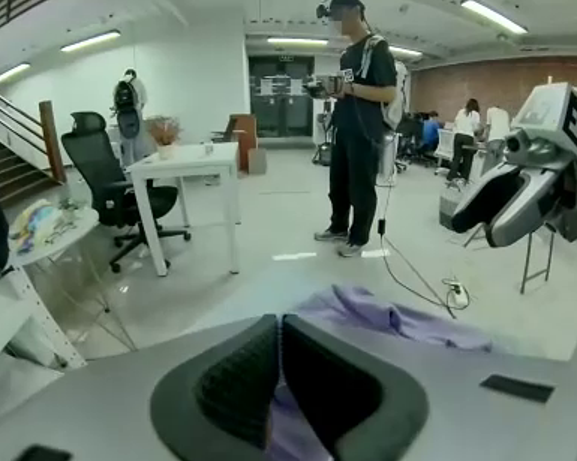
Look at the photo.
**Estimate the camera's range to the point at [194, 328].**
It's roughly 36.2 cm from the lens.

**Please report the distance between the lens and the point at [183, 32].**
I'd say 271.6 cm.

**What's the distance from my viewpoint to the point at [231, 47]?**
It's about 305.1 cm away.

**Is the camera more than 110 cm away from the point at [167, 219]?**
yes

